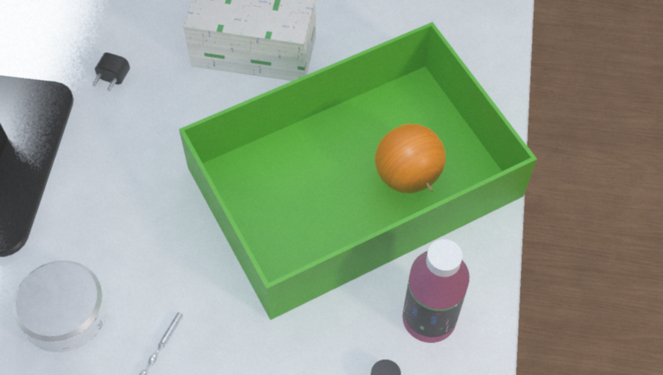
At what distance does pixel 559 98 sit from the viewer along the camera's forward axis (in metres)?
1.965

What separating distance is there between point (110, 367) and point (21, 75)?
37.6 centimetres

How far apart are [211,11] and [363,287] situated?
0.348 meters

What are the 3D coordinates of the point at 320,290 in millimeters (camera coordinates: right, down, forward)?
(-11, 101, 947)

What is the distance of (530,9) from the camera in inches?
45.32

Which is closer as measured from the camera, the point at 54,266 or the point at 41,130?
the point at 54,266

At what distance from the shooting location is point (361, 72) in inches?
41.17

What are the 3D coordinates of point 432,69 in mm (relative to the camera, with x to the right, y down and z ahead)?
(115, -134, 1086)

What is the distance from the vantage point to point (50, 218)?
1001 millimetres

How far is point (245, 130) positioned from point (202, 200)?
8.8 cm

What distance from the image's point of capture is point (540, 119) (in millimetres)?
1939

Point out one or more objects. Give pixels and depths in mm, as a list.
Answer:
- charger (111, 69): 1069 mm

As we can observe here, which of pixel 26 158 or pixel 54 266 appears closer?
pixel 54 266

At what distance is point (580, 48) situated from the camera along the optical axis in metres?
2.033

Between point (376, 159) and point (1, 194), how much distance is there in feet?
1.293

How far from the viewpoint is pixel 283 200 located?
101.1 centimetres

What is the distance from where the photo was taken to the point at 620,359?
1.681 meters

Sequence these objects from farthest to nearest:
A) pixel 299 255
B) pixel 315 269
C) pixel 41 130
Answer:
pixel 41 130 → pixel 299 255 → pixel 315 269
